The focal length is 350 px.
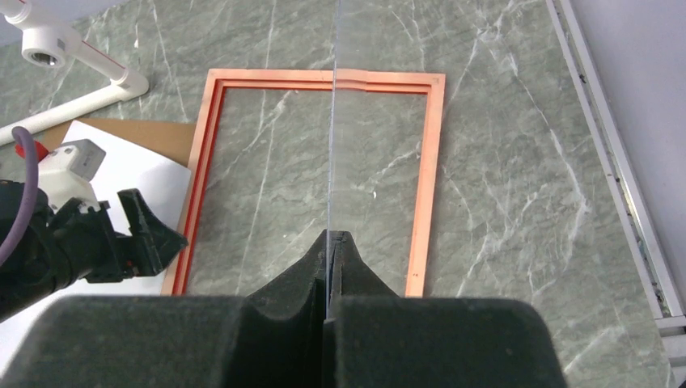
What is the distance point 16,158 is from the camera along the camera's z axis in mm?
589

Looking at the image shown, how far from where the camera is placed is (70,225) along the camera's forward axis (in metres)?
0.349

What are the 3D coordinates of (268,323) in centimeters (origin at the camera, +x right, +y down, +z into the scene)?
(-1.0, 1.6, 4.2)

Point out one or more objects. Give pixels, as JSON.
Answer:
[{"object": "clear pane", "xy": [332, 121]}]

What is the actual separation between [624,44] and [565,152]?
0.457ft

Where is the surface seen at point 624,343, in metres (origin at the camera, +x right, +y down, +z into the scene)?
(0.287, 0.158, 0.362)

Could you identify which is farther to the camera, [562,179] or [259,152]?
[259,152]

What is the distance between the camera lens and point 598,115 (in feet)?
1.333

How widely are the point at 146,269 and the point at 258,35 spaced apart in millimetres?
360

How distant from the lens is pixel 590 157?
15.73 inches

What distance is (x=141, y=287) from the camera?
492 millimetres

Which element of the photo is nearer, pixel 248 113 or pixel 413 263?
pixel 413 263

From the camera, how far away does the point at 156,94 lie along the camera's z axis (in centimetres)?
54.8

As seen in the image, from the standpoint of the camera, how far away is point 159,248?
1.351ft

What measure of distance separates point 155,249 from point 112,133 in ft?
0.878

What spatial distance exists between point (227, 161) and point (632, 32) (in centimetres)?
51.8

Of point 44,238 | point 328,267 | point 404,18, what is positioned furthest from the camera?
point 404,18

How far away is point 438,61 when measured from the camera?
457mm
